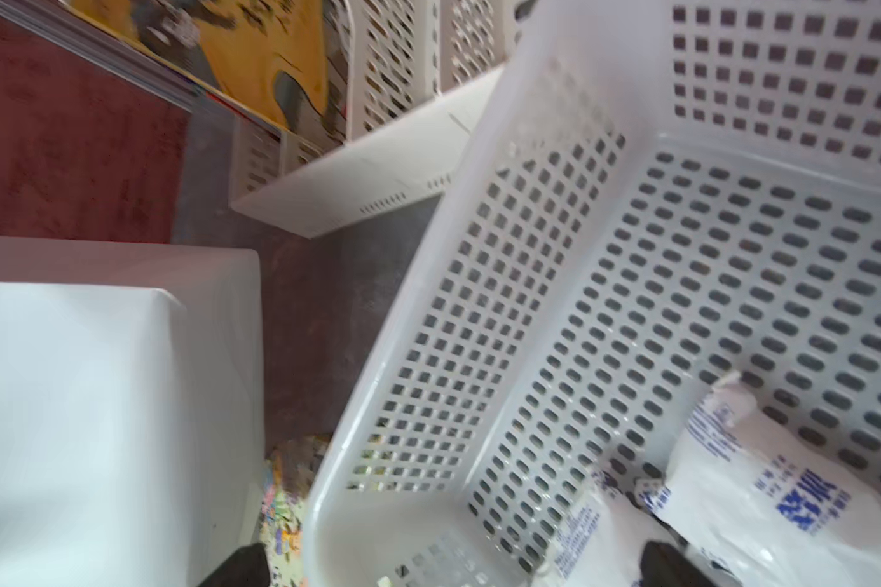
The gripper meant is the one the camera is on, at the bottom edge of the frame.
Input: Tell me how far into the scene the white perforated basket @ column 758, row 183 sits, measured from the camera.
Output: 23cm
Input: left/right distance from the fingertips to the white perforated basket @ column 758, row 183
Output: right by 16cm
Input: Where does the white perforated basket @ column 758, row 183 lie vertically with respect to the gripper's line of approach, according to the wrist camera?
Output: up by 5cm
